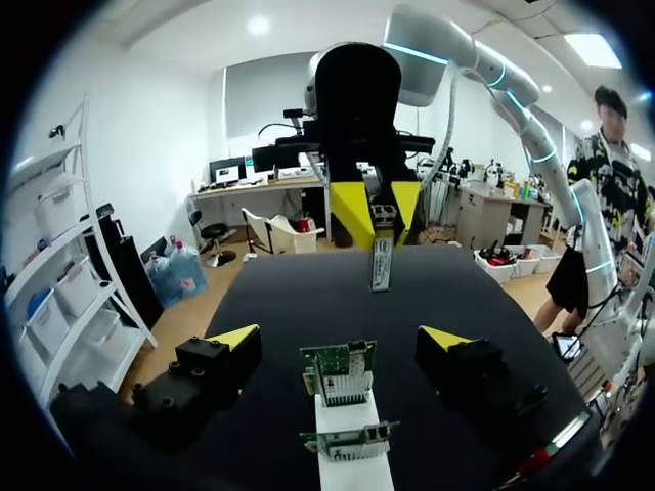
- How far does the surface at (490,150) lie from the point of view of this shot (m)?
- 2.410 m
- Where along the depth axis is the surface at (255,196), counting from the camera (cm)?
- 279.2 cm
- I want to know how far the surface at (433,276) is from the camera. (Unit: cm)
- 50.0 cm
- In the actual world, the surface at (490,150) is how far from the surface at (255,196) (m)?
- 3.585 m
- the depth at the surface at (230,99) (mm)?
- 2212 mm
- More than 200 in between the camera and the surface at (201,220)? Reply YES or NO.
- NO
